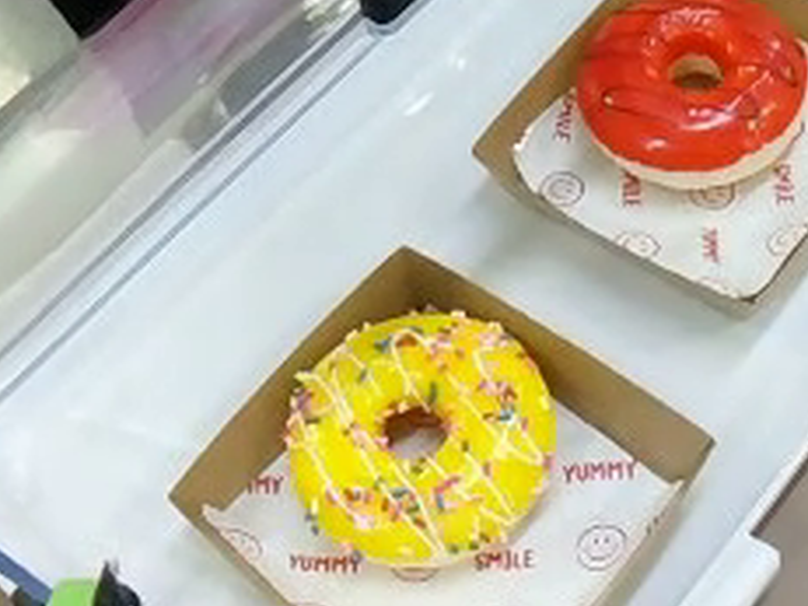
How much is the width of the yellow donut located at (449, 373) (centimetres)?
9.0
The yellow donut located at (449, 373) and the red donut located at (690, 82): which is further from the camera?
red donut
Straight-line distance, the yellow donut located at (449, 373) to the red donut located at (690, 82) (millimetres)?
160
